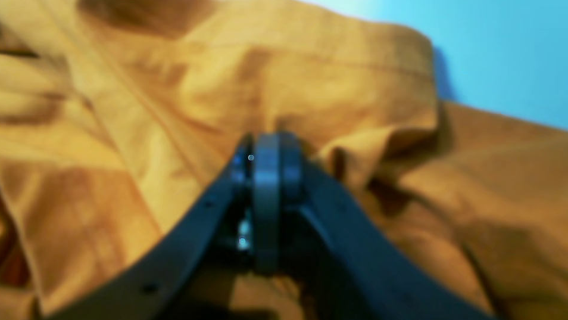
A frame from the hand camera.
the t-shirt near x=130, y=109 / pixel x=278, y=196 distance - 7.4 centimetres.
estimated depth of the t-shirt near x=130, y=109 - 12.4 centimetres.
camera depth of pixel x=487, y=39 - 11.0 centimetres.
